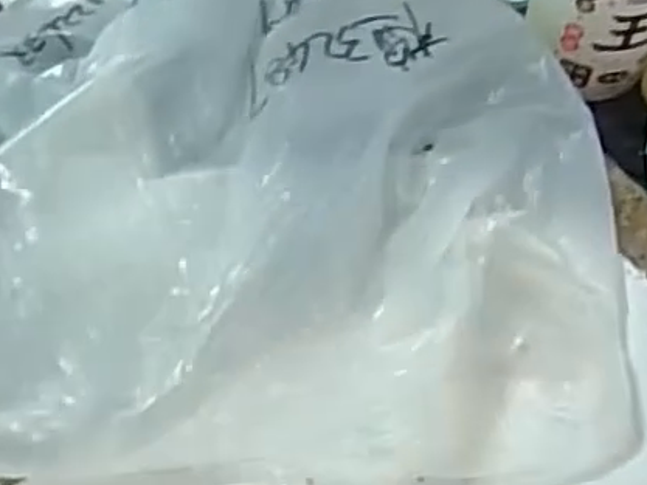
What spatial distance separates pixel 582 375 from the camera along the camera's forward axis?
0.445 meters

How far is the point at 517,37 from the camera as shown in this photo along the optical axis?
52.0 cm

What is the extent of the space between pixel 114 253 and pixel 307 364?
9.7 cm

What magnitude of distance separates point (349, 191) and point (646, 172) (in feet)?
0.653

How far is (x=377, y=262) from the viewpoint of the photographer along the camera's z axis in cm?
44.6

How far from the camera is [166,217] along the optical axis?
40.8 centimetres

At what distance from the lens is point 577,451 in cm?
42.9

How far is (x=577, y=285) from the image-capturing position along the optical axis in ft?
1.504

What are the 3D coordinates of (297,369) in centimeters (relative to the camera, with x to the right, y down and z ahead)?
(-1.2, 5.4, 40.7)

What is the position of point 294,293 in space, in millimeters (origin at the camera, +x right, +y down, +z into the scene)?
(-14, 22, 417)

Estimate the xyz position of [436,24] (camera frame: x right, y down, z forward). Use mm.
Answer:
(58, -114, 484)

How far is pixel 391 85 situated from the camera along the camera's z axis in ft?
1.503

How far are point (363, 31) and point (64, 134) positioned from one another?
16.0 centimetres

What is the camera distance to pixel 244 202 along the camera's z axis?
0.425m

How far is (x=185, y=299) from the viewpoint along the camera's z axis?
0.389m
